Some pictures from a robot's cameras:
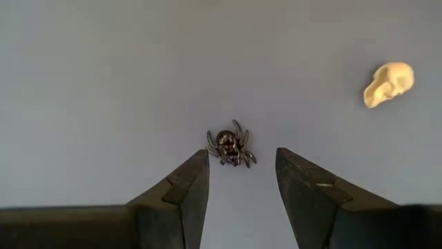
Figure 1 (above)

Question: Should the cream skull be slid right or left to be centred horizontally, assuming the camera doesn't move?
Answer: Left

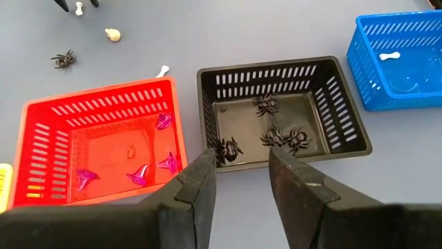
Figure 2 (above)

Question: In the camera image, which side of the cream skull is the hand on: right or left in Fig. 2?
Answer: Right

